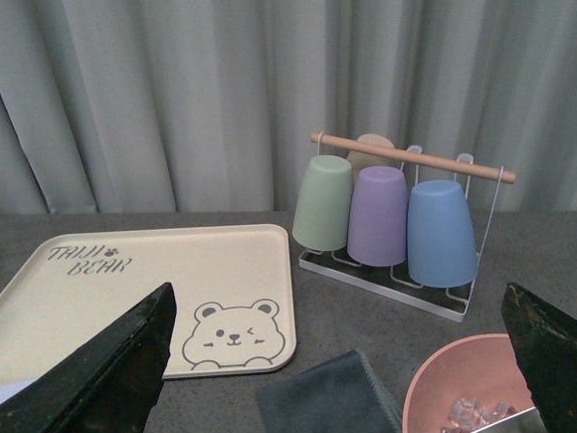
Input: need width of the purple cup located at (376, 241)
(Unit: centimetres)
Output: 6.4 cm
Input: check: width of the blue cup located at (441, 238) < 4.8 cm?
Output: no
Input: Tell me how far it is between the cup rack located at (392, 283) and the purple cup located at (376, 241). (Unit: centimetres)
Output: 8.8 cm
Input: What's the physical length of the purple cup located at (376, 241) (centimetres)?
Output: 11.7 cm
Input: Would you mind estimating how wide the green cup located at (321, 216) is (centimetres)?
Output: 6.6 cm
